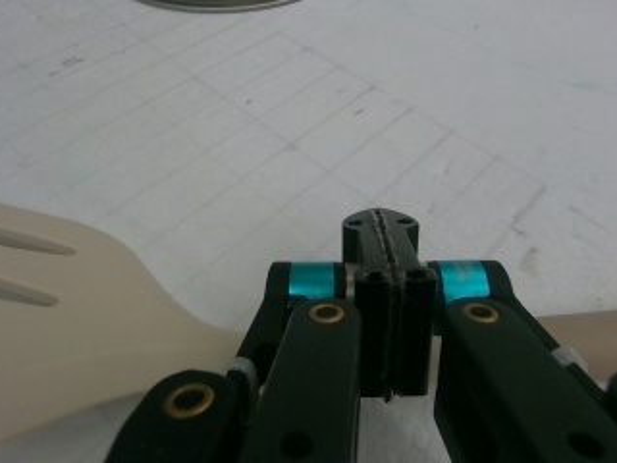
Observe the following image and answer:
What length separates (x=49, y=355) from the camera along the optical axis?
0.311ft

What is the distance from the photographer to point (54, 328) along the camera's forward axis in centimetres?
9.8

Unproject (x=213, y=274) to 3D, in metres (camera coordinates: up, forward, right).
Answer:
(-0.013, 0.127, -0.028)

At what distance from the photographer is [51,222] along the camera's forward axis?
13.1 cm

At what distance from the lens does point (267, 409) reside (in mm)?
50

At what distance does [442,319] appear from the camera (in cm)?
6.8

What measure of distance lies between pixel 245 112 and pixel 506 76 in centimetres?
11.4

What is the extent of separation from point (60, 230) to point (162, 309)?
0.05 meters

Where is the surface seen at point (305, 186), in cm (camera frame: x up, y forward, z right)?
(1.6, 14.6, -0.1)

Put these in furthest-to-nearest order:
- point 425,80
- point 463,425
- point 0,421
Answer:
1. point 425,80
2. point 0,421
3. point 463,425

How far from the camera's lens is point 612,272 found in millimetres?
123

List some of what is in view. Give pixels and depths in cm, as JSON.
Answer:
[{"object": "spatula", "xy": [43, 311], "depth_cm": 10.0}]

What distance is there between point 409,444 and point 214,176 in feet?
0.34

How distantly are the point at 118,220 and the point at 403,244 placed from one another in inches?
3.87

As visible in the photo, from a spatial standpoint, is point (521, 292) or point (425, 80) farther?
point (425, 80)

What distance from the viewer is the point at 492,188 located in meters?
0.14

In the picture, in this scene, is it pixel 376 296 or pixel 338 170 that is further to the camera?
pixel 338 170

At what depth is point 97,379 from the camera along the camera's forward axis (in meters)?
0.09
